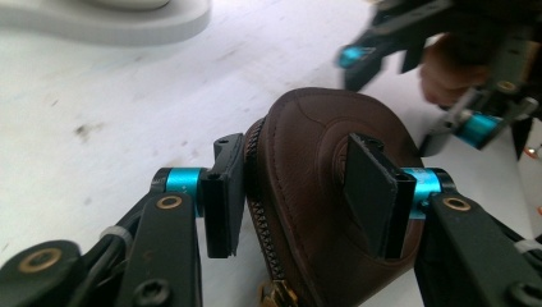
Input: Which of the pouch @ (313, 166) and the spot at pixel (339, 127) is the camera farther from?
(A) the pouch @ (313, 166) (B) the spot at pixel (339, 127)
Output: (B) the spot at pixel (339, 127)
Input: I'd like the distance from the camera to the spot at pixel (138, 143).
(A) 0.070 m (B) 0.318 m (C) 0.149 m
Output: (C) 0.149 m
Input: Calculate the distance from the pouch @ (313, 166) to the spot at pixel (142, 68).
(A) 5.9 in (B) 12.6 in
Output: (A) 5.9 in
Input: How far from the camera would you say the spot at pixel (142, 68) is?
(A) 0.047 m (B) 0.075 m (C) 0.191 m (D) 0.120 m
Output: (C) 0.191 m
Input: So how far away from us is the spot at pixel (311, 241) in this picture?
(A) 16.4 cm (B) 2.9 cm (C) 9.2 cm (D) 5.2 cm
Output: (C) 9.2 cm
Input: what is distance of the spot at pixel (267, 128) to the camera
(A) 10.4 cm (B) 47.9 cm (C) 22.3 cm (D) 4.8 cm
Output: (A) 10.4 cm
